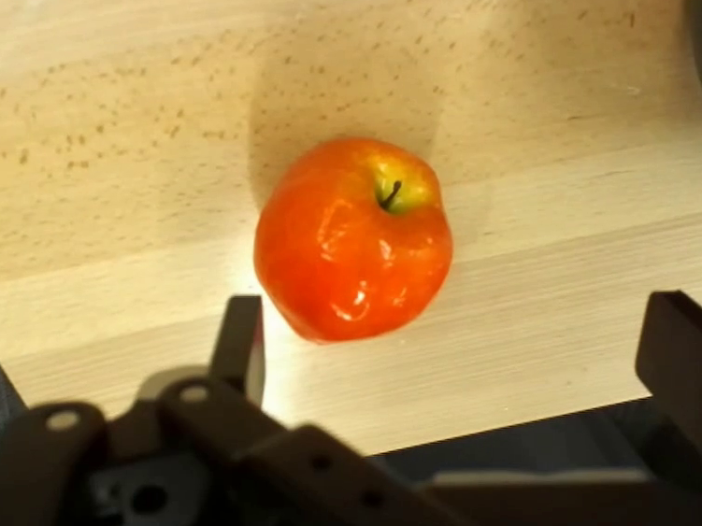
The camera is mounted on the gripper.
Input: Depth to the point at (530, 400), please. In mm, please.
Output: 392 mm
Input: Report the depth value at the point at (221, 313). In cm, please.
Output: 33.2 cm
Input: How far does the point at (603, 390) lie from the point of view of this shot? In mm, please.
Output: 394 mm
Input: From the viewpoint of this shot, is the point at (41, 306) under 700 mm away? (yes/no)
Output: yes
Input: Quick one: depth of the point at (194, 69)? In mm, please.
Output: 269 mm
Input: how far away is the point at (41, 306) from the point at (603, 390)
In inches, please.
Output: 12.0 in
